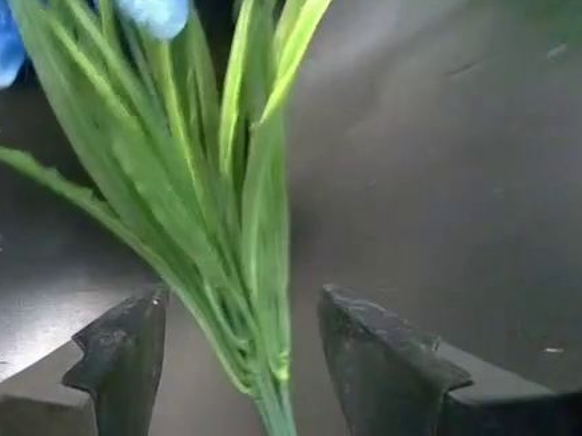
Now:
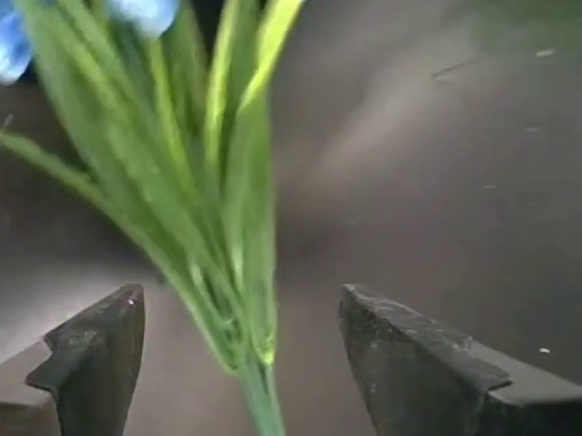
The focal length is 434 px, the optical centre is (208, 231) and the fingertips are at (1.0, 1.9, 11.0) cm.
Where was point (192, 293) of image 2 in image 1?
[205, 312]
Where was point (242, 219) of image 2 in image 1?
[258, 237]
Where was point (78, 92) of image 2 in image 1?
[79, 101]
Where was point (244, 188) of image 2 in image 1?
[260, 205]
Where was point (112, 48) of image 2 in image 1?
[118, 53]
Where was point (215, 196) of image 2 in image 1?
[231, 213]
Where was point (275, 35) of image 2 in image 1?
[300, 40]
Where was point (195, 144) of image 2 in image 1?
[207, 158]
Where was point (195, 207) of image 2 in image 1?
[210, 225]
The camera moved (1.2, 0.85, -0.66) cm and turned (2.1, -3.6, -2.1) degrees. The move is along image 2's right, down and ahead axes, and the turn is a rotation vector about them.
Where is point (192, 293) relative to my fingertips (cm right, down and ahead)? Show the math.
Match in image 1: (205, 312)
Lens distortion: small
Corrected for the turn = (205, 312) rotated by (-2.1, 3.6, 2.1) degrees = (229, 329)
Shift in x = 229 - 192 = 37 px
Pixels from centre = 229 - 208 = 21 px
Depth = (focal length × move right - pixels from centre × move ahead) / shift = (434 × 1.2 - 21 × (-0.66)) / 37 = (520.8 - (-13.86)) / 37 = 534.66 / 37 = 14.5 cm
Right of the camera = (x - centre x) × depth / focal length = (192 - 208) × 14.5 / 434 = -0.5 cm
Down from the camera = (y - centre y) × depth / focal length = (293 - 231) × 14.5 / 434 = 2.1 cm
Offset = (right, down, depth) - fingertips = (-0.5, 2.1, 14.5) - (1.0, 1.9, 11.0) = (-1.5, 0.2, 3.5) cm
If I closed now, would that point be between the fingertips? no
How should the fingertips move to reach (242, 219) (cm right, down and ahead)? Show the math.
Match in image 1: (258, 237)
Lens distortion: small
Corrected for the turn = (258, 237) rotated by (-2.1, 3.6, 2.1) degrees = (285, 255)
Shift in x = 285 - 242 = 43 px
Pixels from centre = 285 - 208 = 77 px
Depth = (focal length × move right - pixels from centre × move ahead) / shift = (434 × 1.2 - 77 × (-0.66)) / 43 = (520.8 - (-50.82)) / 43 = 571.62 / 43 = 13.3 cm
Right of the camera = (x - centre x) × depth / focal length = (242 - 208) × 13.3 / 434 = 1.0 cm
Down from the camera = (y - centre y) × depth / focal length = (219 - 231) × 13.3 / 434 = -0.4 cm
Offset = (right, down, depth) - fingertips = (1.0, -0.4, 13.3) - (1.0, 1.9, 11.0) = (0.0, -2.3, 2.3) cm
If I closed now, would that point be between the fingertips? no
